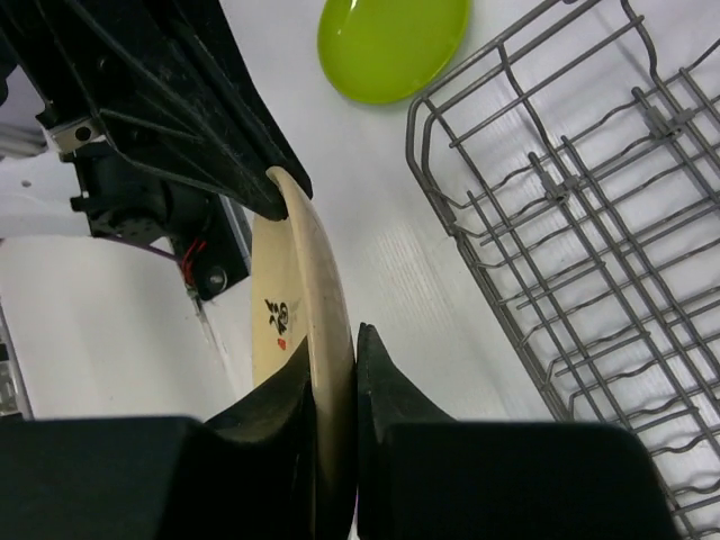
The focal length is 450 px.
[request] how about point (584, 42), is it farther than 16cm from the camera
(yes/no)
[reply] Yes.
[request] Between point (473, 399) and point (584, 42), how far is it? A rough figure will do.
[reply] ~30cm.
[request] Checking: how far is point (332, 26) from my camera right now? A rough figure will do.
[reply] ~44cm.
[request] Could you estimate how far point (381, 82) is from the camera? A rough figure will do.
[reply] ~41cm.
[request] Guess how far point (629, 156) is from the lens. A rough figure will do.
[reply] ~33cm.
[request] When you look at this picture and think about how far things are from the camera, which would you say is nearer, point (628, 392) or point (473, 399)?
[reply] Point (628, 392).
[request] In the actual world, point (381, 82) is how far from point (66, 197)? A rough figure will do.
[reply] ~30cm.
